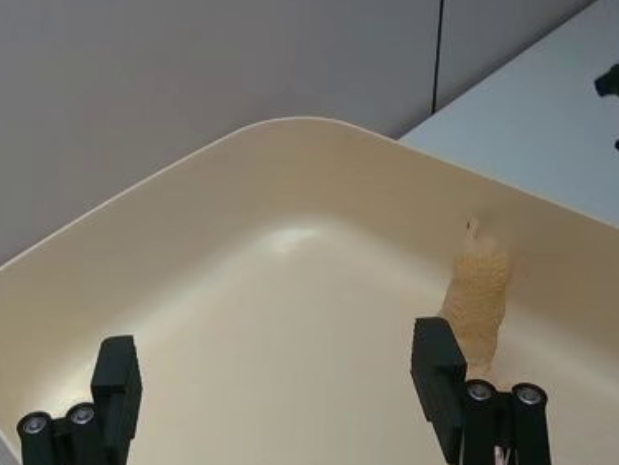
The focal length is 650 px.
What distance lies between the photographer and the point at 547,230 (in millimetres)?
325

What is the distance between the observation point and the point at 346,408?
31.8 cm

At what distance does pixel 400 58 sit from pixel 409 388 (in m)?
0.256

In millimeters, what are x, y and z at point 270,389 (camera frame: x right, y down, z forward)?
(-20, 78, 323)

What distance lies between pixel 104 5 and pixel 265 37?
0.110 metres

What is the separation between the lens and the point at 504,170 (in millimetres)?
483

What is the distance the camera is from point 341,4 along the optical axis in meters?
0.404

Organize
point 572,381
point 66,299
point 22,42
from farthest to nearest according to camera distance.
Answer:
1. point 572,381
2. point 66,299
3. point 22,42

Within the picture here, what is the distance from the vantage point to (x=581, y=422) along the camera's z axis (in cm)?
31.5

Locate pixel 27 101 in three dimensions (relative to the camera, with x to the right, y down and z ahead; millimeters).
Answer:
(-121, -56, 266)

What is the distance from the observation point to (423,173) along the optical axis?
1.168ft

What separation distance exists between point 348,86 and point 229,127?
0.111 m

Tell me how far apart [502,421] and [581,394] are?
7.75 inches

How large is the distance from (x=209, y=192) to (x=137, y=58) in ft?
0.293

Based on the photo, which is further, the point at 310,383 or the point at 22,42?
the point at 310,383

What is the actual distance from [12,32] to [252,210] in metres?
0.181

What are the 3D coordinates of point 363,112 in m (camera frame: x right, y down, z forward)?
(0.038, -0.086, 0.473)

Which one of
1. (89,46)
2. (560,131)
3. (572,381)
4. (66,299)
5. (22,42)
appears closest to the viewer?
(22,42)

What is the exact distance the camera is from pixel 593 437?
1.012 ft

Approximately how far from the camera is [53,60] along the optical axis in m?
0.268

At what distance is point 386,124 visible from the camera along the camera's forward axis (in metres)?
0.503

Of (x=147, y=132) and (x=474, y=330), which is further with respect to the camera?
(x=147, y=132)

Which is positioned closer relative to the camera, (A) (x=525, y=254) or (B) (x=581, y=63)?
(A) (x=525, y=254)
